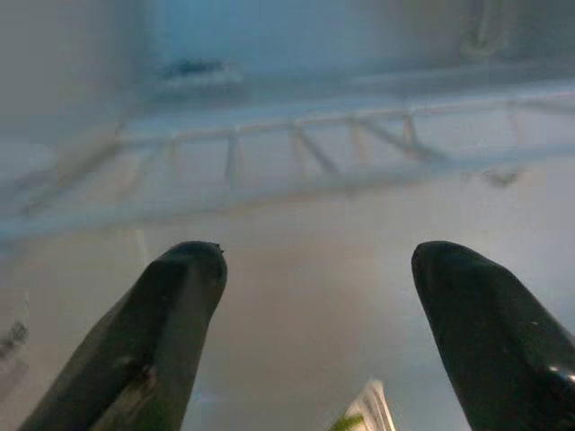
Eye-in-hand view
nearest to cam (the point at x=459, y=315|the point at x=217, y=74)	The point at x=459, y=315.
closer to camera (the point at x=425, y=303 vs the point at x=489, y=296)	The point at x=489, y=296.
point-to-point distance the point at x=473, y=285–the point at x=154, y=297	6.1 centimeters.
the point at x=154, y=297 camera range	6.8 centimeters.
